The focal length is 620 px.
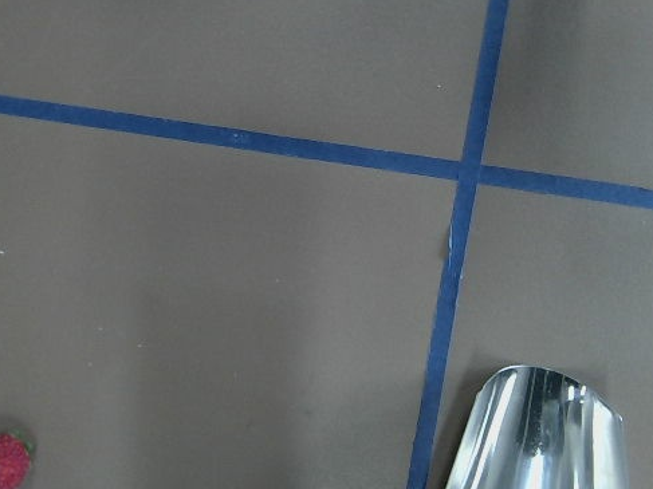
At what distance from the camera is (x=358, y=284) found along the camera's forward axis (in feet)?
1.075

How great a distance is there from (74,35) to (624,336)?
1.082 ft

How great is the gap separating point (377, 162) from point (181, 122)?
106mm

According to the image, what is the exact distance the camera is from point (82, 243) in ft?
1.088

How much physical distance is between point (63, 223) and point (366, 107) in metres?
0.174

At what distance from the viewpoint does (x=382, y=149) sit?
325 millimetres

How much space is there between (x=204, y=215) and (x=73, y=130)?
0.084 m

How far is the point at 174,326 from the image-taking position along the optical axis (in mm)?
331

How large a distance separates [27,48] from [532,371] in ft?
1.039

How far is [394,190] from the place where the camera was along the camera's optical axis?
32.6cm

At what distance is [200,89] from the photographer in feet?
1.074

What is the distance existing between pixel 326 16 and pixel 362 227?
11.1 centimetres

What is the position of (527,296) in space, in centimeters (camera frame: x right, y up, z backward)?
(10.4, -2.7, -32.5)

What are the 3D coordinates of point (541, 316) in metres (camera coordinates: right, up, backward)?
(0.111, -0.038, -0.325)

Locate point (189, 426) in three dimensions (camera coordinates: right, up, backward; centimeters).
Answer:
(-7.4, -9.9, -33.3)

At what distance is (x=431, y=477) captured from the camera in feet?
1.080

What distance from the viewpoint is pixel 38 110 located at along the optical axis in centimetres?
33.0

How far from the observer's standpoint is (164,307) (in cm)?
33.1
